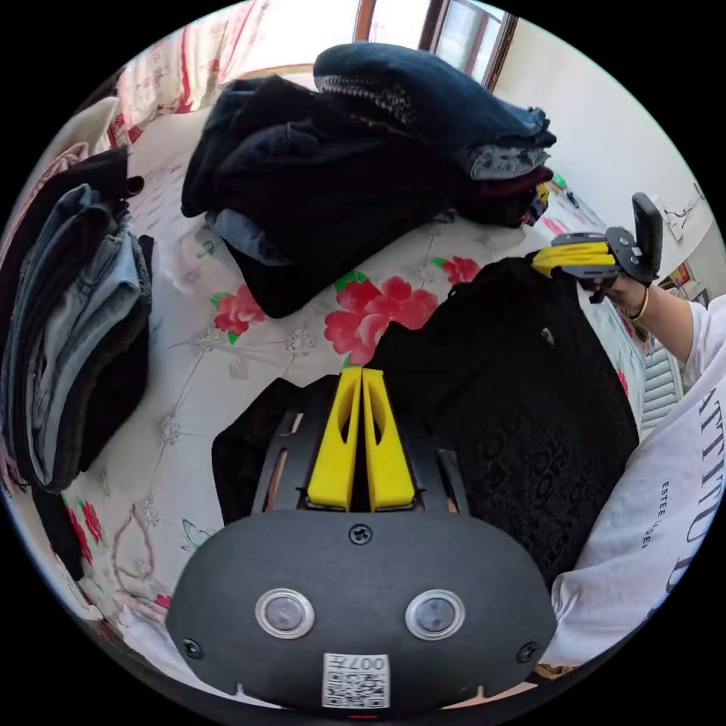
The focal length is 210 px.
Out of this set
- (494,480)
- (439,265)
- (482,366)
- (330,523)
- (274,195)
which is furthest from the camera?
(439,265)

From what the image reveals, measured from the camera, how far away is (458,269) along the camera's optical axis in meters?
0.298

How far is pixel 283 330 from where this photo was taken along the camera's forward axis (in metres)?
0.237

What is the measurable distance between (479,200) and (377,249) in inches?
9.65

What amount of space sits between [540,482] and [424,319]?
26.3 cm

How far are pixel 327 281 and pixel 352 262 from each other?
0.042m

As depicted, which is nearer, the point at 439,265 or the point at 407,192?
the point at 407,192

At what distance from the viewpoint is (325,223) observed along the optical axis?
0.187 m

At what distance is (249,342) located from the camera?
0.750 ft

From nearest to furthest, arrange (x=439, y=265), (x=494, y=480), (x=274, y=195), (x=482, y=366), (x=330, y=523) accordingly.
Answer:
(x=330, y=523) < (x=274, y=195) < (x=494, y=480) < (x=482, y=366) < (x=439, y=265)

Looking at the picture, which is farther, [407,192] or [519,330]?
[519,330]

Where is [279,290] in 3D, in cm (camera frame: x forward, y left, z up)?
(22.0, 9.8, 8.7)

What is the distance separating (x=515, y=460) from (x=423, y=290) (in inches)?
9.73

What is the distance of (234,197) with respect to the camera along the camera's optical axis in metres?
0.190

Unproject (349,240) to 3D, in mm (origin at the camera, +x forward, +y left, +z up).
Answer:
(208, 18, 140)

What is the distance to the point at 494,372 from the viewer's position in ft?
0.758

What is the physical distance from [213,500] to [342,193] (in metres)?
0.348

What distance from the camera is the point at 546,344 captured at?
25.4cm

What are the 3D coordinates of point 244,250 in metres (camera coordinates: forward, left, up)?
(0.200, 0.140, 0.135)

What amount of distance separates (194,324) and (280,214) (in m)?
0.185

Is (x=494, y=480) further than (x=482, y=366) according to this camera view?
No

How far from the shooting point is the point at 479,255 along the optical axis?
31.9 cm

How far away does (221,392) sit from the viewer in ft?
0.674
